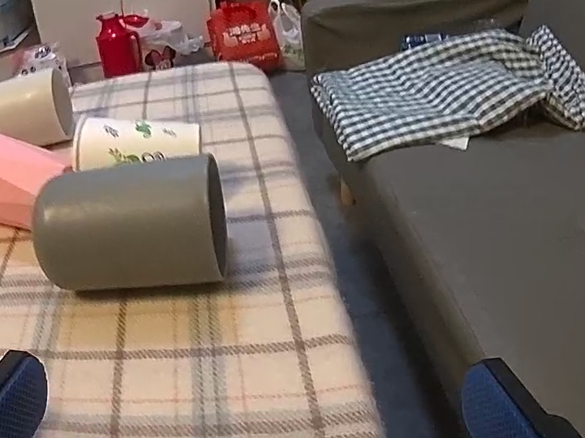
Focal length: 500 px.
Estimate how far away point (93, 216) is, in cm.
24.8
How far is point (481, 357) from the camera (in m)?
0.457
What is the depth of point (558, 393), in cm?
40.1
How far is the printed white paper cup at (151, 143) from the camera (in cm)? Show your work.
Actual size ≈ 8.3 cm
Endpoints: (74, 143), (201, 143)
Size in the image = 201 - 74 = 127 px
Distance = focal length × actual size / size in the image = 500 × 8.3 / 127 = 32.7 cm
